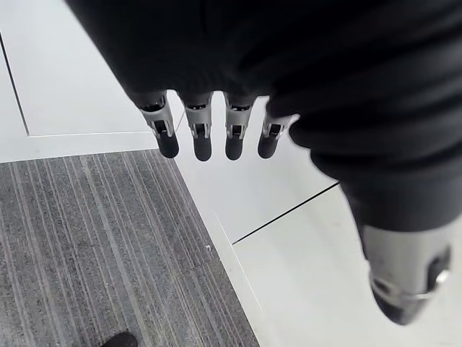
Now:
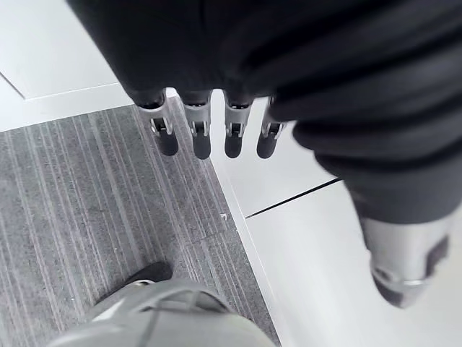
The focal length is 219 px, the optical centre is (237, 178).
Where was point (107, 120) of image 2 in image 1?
[99, 162]
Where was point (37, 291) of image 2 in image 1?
[14, 339]
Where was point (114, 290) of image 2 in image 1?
[105, 329]
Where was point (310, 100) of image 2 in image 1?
on the gripper
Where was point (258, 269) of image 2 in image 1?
[242, 291]
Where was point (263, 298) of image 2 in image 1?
[249, 321]
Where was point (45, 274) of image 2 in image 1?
[24, 317]
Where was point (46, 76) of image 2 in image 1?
[75, 117]
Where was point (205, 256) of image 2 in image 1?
[195, 285]
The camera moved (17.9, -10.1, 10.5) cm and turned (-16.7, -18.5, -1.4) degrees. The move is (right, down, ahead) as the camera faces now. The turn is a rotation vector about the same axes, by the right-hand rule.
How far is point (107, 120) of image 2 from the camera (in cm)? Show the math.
In image 1: (99, 162)
Lens distortion: small
Without the rotation = (99, 162) rotated by (16.7, 18.5, 1.4) degrees = (180, 98)
Parallax in x = 180 − 107 = 73 px
Pixels from centre = 180 − 237 = -57 px
Depth = (focal length × move right − pixels from centre × move ahead) / parallax = (219 × 17.9 − (-57) × 10.5) / 73 = (3920.1 − (-598.5)) / 73 = 4518.6 / 73 = 61.9 cm
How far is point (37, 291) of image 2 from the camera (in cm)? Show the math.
In image 1: (14, 339)
Lens distortion: too large to triangulate
Depth ≈ 49.3 cm
